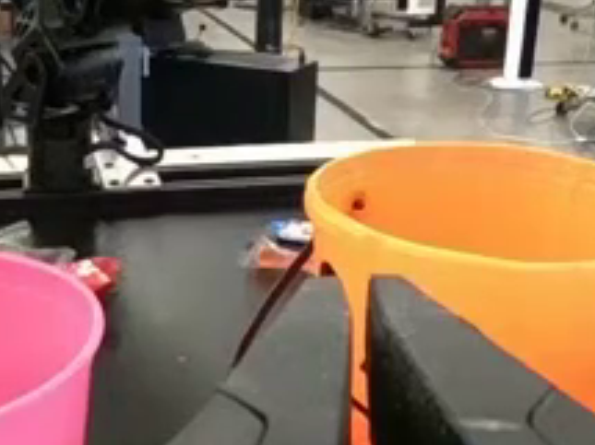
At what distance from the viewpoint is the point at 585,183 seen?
476mm

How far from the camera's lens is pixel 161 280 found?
0.646 metres

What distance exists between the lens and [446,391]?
7.7 cm

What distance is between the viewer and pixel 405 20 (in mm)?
5728

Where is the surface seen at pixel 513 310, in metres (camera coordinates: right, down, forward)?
(0.084, 0.034, 0.356)

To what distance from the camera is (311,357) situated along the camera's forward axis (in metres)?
0.082

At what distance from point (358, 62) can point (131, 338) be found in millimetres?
4705

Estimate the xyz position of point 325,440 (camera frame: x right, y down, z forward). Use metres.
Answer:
(0.002, 0.016, 0.067)

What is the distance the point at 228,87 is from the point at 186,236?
1.960 metres

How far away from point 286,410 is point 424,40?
584.2 centimetres

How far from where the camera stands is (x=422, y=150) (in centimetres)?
49.4

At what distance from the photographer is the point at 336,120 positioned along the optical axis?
157.56 inches

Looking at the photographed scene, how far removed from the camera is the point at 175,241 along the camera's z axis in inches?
28.15

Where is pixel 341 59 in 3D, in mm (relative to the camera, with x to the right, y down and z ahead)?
(251, -952, 5188)

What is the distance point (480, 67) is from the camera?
520.1 centimetres

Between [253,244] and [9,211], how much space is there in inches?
8.17
